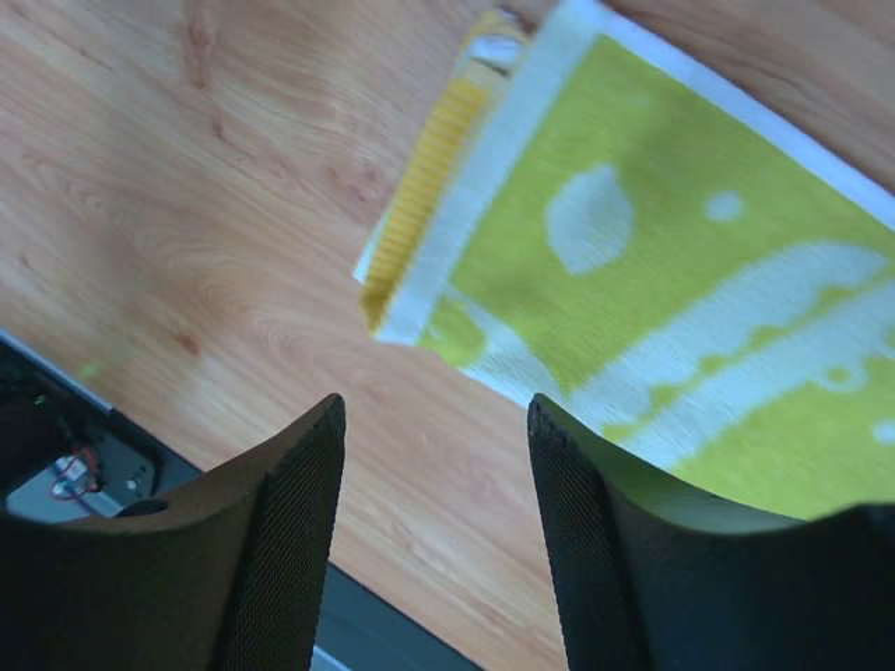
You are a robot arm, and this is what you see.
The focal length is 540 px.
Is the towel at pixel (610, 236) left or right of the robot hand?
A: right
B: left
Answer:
A
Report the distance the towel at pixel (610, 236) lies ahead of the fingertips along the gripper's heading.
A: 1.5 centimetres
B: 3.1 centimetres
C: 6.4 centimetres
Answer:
C
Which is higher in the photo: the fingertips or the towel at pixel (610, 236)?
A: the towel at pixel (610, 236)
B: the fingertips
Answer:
A
